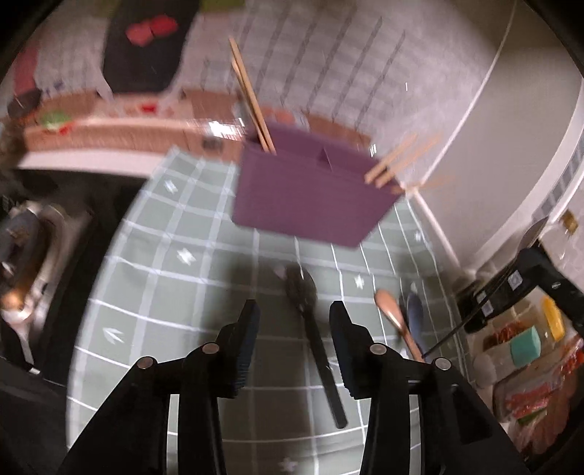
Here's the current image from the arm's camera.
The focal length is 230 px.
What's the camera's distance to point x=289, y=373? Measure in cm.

I'd estimate 17.0 cm.

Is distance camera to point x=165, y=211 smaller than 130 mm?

No.

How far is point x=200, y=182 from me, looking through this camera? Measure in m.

It's 0.284 m away.

